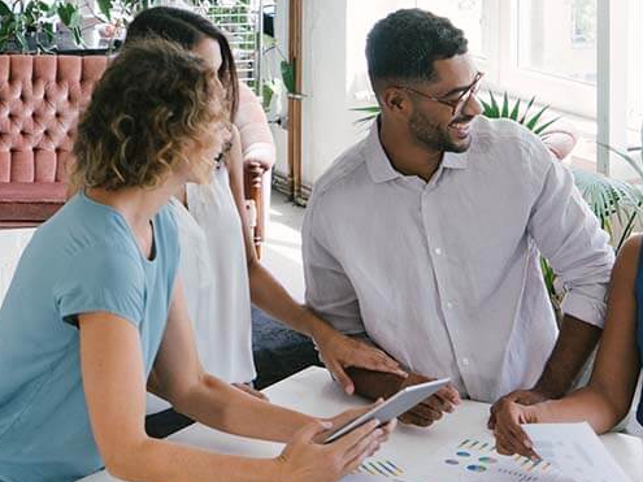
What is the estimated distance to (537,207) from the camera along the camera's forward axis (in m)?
3.29

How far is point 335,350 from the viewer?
10.4 ft

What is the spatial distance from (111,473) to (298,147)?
713 centimetres

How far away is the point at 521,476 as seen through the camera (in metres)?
2.65

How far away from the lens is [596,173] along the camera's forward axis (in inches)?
231

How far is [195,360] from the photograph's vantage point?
2.77 meters

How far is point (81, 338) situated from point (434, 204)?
3.70 feet

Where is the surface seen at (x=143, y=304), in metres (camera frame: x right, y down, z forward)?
(-0.28, 0.10, 2.41)

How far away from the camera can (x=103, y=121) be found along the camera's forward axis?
2.35 m

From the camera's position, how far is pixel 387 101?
10.7 ft

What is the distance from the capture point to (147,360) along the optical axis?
250 cm

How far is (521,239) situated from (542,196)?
0.10m

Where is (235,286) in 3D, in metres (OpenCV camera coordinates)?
(-0.19, 0.10, 3.51)

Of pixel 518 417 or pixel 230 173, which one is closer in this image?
pixel 518 417

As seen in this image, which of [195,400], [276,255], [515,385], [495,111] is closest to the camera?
[195,400]

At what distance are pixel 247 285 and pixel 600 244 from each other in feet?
2.62

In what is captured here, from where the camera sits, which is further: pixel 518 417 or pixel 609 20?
pixel 609 20

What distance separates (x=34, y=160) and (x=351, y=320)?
5.21 m

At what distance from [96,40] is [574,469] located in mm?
8399

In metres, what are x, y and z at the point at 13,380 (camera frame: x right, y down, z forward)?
(-0.49, 0.22, 2.46)

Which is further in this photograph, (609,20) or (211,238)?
(609,20)

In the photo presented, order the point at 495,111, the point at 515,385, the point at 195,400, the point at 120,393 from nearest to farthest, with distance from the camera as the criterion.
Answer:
the point at 120,393 < the point at 195,400 < the point at 515,385 < the point at 495,111

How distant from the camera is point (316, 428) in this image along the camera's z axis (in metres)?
2.49
